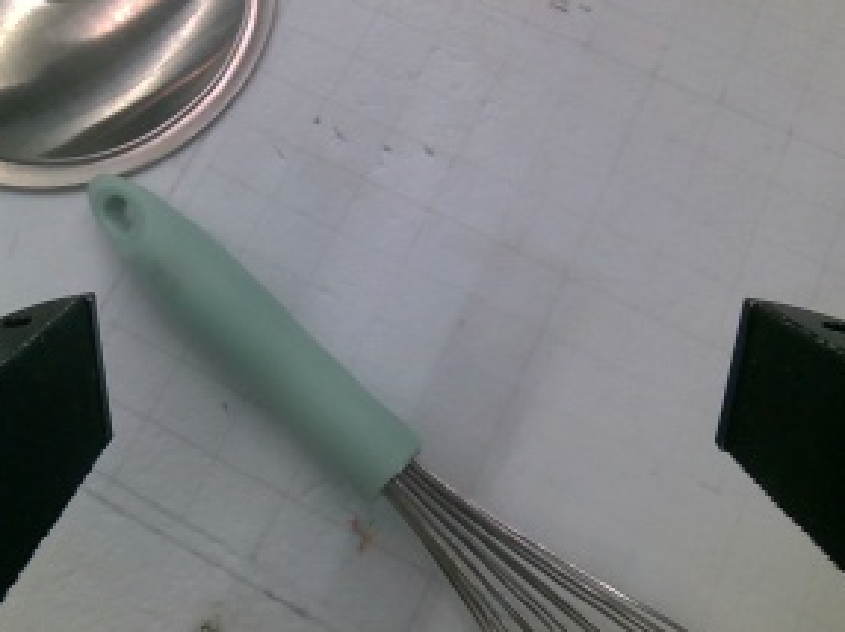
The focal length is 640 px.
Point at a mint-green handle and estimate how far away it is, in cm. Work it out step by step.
Location: (193, 279)
Endpoints: (92, 181), (392, 475)
Span in pixels = √((392 - 92)² + (475 - 181)²) = 420 px
Physical span ≈ 12.4 cm
Depth = focal length · physical span / span in pixels = 640 · 12.4 / 420 = 18.9 cm
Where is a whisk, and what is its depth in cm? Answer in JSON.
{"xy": [533, 598], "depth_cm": 17.8}
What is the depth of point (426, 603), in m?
0.178
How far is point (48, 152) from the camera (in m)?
0.209
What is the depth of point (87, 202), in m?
0.209
